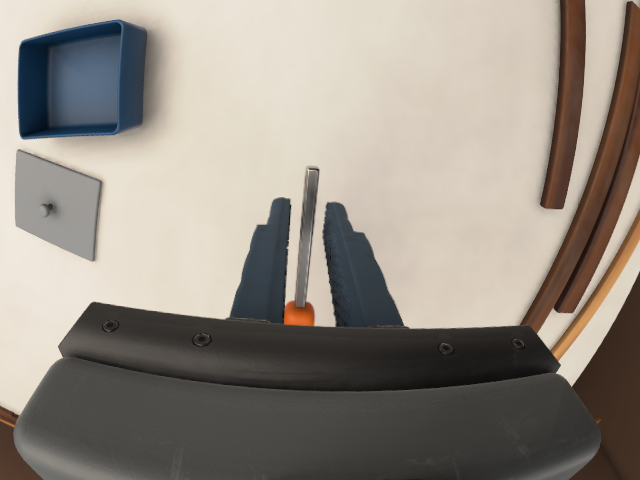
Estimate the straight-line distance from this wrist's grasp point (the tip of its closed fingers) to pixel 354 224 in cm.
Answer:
13.4

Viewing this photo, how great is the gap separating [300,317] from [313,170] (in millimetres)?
97

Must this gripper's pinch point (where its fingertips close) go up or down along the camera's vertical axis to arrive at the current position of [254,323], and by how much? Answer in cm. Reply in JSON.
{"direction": "down", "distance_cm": 3.4}

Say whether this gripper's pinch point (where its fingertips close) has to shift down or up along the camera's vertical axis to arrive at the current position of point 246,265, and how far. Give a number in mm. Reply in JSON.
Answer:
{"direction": "down", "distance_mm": 24}

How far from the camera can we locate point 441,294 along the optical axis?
38.1cm

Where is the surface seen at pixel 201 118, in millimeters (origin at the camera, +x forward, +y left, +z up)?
(279, 110, 113)

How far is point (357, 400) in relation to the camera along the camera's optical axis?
0.059m

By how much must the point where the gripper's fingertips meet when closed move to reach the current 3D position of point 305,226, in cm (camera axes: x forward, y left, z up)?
(-1.2, 0.0, -0.6)

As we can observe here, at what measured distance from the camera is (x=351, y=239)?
0.153m

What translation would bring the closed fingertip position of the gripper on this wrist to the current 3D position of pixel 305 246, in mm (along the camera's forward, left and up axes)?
(-6, 1, -18)

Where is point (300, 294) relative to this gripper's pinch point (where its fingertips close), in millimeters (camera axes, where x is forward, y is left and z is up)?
(9, 5, -50)

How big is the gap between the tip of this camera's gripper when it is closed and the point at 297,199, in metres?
0.116

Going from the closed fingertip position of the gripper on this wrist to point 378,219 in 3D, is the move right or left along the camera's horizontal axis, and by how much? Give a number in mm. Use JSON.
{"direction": "right", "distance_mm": 68}

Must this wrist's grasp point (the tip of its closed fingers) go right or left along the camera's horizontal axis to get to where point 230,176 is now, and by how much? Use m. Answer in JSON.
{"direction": "left", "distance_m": 0.078}

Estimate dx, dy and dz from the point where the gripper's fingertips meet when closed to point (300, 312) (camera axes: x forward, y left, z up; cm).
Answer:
(1.0, 0.5, -6.3)

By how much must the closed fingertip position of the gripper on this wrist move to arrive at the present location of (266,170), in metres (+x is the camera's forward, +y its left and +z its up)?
(0.098, 0.043, 0.052)

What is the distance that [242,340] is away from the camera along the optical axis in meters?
0.071

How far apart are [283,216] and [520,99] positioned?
0.950 feet

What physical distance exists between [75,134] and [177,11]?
144mm

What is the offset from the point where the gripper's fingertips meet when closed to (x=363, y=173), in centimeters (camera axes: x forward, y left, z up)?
(10.4, -5.0, 5.0)
